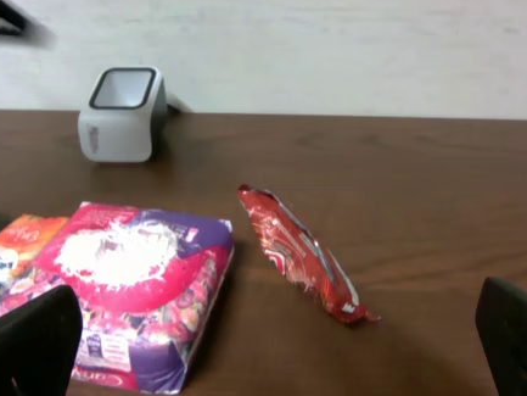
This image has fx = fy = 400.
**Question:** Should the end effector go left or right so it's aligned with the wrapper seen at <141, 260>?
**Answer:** left

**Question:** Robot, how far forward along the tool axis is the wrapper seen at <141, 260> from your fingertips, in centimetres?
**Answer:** 13.7 centimetres

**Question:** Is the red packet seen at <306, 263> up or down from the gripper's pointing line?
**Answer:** down

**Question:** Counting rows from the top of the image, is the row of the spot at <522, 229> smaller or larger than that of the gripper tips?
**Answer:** smaller

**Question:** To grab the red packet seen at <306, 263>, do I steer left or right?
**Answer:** right

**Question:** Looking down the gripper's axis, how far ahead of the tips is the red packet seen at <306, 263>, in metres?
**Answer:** 0.173 metres

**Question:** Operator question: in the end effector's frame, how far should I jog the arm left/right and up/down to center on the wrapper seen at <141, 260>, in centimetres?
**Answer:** 8.5 centimetres to the left, 8.5 centimetres down

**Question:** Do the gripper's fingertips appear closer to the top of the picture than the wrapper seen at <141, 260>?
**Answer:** no

